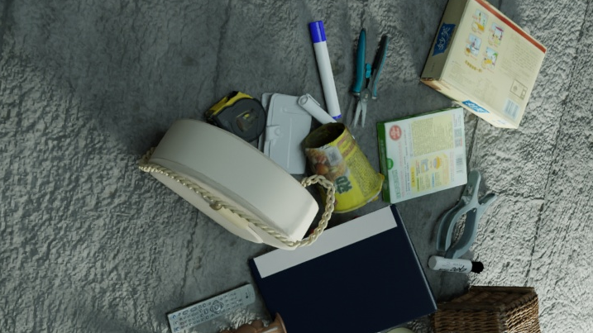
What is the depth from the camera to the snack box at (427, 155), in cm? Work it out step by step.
Edge pixels: (421, 113), (421, 196)
True span across the view ≈ 13.7 cm
Span in the image = 196 - 113 = 83 px
Focal length ≈ 760 px
Distance = focal length × true span / span in the image = 760 × 13.7 / 83 = 125.4 cm
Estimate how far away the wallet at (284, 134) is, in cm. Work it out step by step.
Edge pixels: (288, 94), (288, 172)
True span across the view ≈ 11.3 cm
Span in the image = 172 - 94 = 78 px
Distance = focal length × true span / span in the image = 760 × 11.3 / 78 = 110.1 cm
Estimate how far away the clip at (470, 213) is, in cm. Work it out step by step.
Edge pixels: (481, 174), (438, 255)
True span across the view ≈ 16.3 cm
Span in the image = √((481 - 438)² + (255 - 174)²) = 92 px
Distance = focal length × true span / span in the image = 760 × 16.3 / 92 = 134.7 cm
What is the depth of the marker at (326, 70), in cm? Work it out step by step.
Edge pixels: (315, 20), (334, 119)
True span across the view ≈ 14.8 cm
Span in the image = √((334 - 315)² + (119 - 20)²) = 101 px
Distance = focal length × true span / span in the image = 760 × 14.8 / 101 = 111.4 cm
